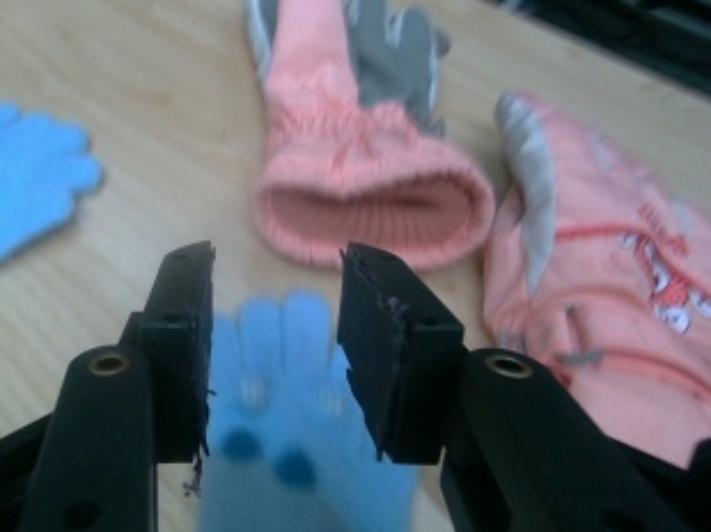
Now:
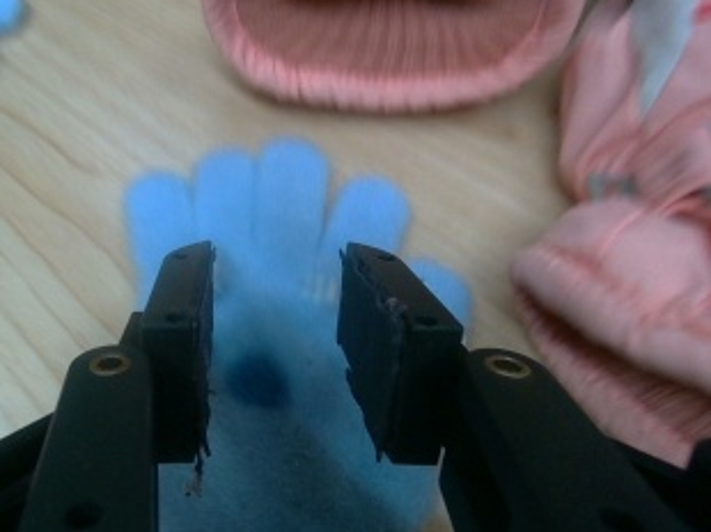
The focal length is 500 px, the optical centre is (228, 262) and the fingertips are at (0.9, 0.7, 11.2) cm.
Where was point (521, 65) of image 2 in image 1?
[457, 247]
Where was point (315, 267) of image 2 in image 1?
[326, 390]
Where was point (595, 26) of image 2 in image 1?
[500, 231]
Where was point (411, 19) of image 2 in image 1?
[386, 215]
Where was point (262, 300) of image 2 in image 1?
[291, 411]
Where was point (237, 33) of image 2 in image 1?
[270, 217]
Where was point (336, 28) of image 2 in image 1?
[337, 219]
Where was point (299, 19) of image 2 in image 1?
[312, 212]
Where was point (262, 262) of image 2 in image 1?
[290, 384]
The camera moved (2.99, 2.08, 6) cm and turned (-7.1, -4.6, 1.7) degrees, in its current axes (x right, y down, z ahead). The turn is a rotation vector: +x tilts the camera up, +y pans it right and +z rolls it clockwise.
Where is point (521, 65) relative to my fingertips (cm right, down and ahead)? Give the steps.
In image 1: (457, 247)
Lens distortion: small
With the camera's turn undone = (457, 247) rotated by (7.1, 4.6, -1.7) degrees = (509, 175)
Shift in y = 175 - 65 = 110 px
Pixels from centre = 175 - 262 = -87 px
Depth = (focal length · move down - pixels from centre · move ahead) / shift = (500 · 2.08 - (-87) · 6) / 110 = (1040 - (-522)) / 110 = 1562 / 110 = 14.2 cm
Right of the camera = (x - centre x) · depth / focal length = (521 - 228) · 14.2 / 500 = 8.3 cm
Down from the camera = (y - centre y) · depth / focal length = (65 - 262) · 14.2 / 500 = -5.6 cm
Offset = (right, down, depth) - fingertips = (8.3, -5.6, 14.2) - (0.9, 0.7, 11.2) = (7.4, -6.3, 3.0) cm
Between the fingers? no
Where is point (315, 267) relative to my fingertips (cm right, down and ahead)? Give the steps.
In image 1: (326, 390)
Lens distortion: small
With the camera's turn undone = (326, 390) rotated by (7.1, 4.6, -1.7) degrees = (369, 324)
Shift in y = 324 - 267 = 57 px
Pixels from centre = 324 - 262 = 62 px
Depth = (focal length · move down - pixels from centre · move ahead) / shift = (500 · 2.08 - 62 · 6) / 57 = (1040 - 372) / 57 = 668 / 57 = 11.7 cm
Right of the camera = (x - centre x) · depth / focal length = (315 - 228) · 11.7 / 500 = 2.0 cm
Down from the camera = (y - centre y) · depth / focal length = (267 - 262) · 11.7 / 500 = 0.1 cm
Offset = (right, down, depth) - fingertips = (2.0, 0.1, 11.7) - (0.9, 0.7, 11.2) = (1.1, -0.6, 0.5) cm
Between the fingers? maybe
